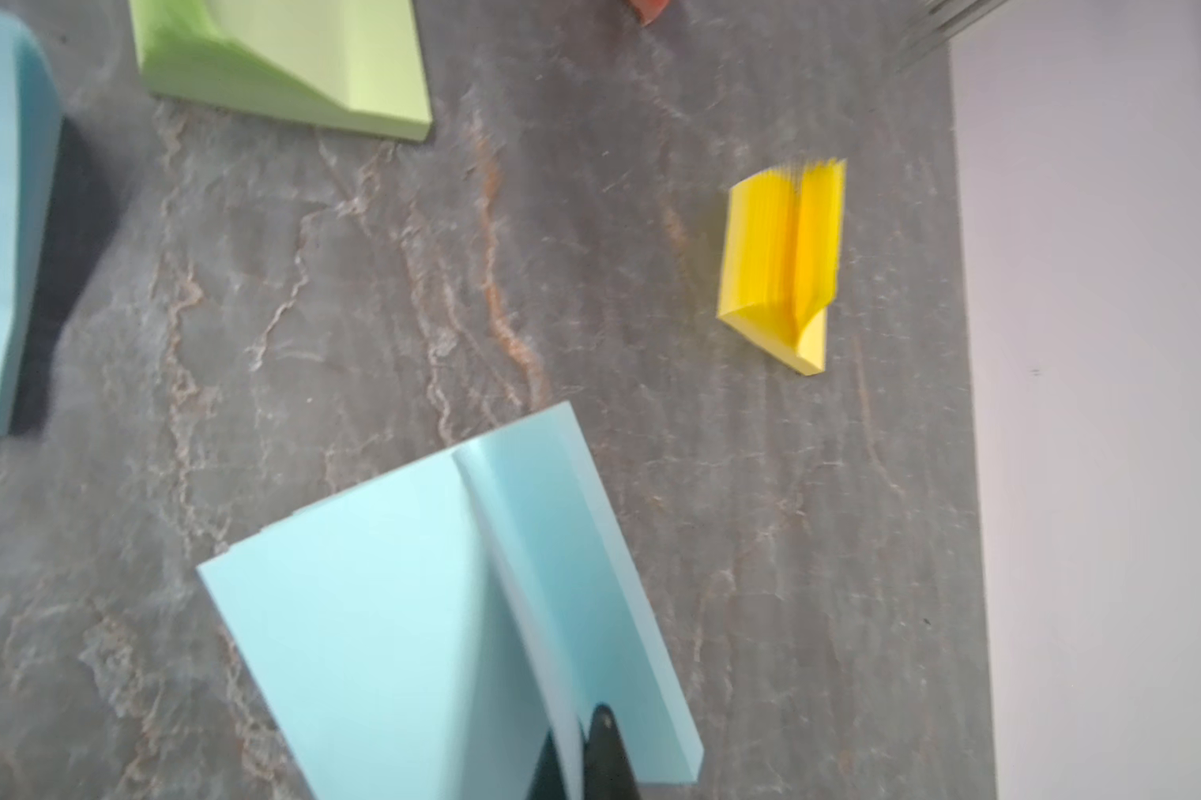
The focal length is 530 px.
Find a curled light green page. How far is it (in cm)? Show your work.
Position in the image: (299, 50)
Edge pixels: (138, 60), (421, 60)
Size in the image = 421 - 138 = 283 px
Actual size ~ 8.0 cm
Depth = focal length * actual size / size in the image = 530 * 8.0 / 283 = 15.0 cm
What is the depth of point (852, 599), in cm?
30.8
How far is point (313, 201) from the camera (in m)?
0.165
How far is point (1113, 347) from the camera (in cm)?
40.8
